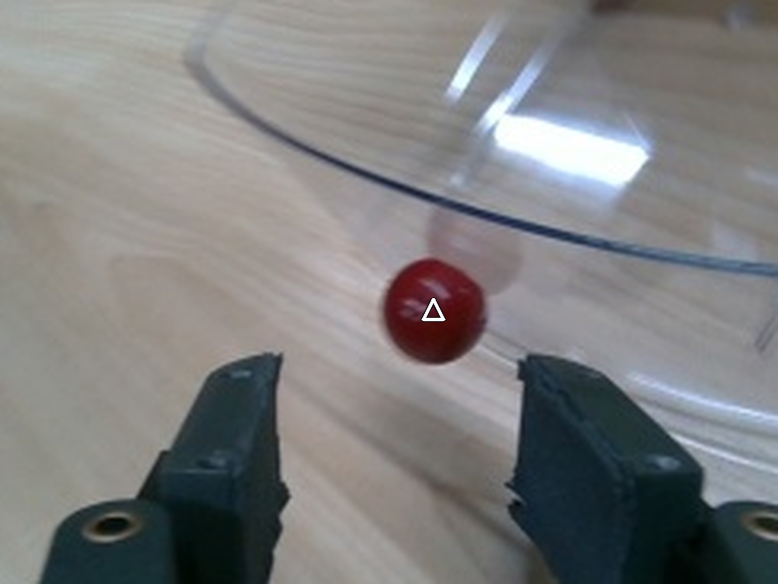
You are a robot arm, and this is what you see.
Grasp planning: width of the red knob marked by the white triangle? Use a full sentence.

From the image, the width of the red knob marked by the white triangle is estimated at 16 millimeters.

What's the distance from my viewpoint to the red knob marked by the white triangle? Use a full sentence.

Seen from the camera, the red knob marked by the white triangle lies at a depth of 102 millimeters.

